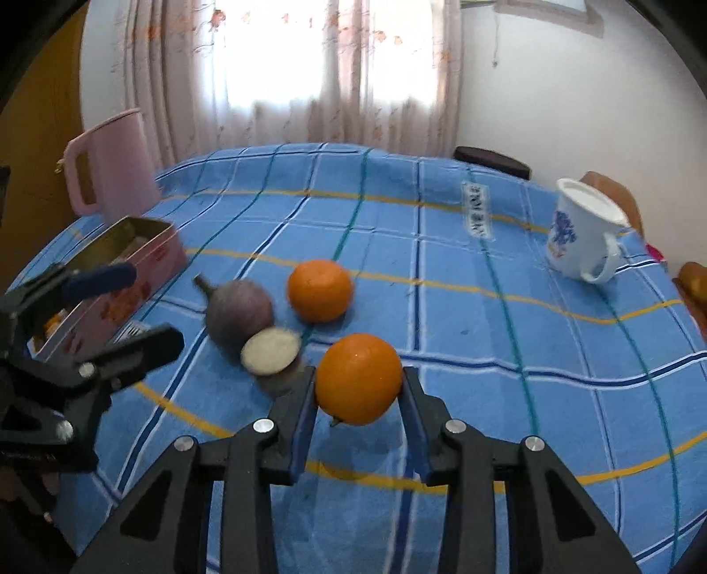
> Hey, which is nearer the camera, the spot at pixel column 526, row 224 or the spot at pixel column 424, row 342?
That would be the spot at pixel column 424, row 342.
> distance from camera to the spot at pixel column 364, row 150? No need to be exact.
36 cm from the camera.
> how far apart the spot at pixel column 480, row 231 and the spot at pixel column 422, row 137
No need to be exact.
Around 188 cm.
> Which one is closer to the lens, the spot at pixel column 422, row 137 or the spot at pixel column 546, row 224, in this image?
The spot at pixel column 546, row 224 is in front.
> If I'm looking through this camera, how far away is the spot at pixel column 227, row 208? No need to be exact.
About 35 cm from the camera.
> From this vantage point, how far off is the spot at pixel column 480, row 231? No need to be exact.
It's about 31 cm away.
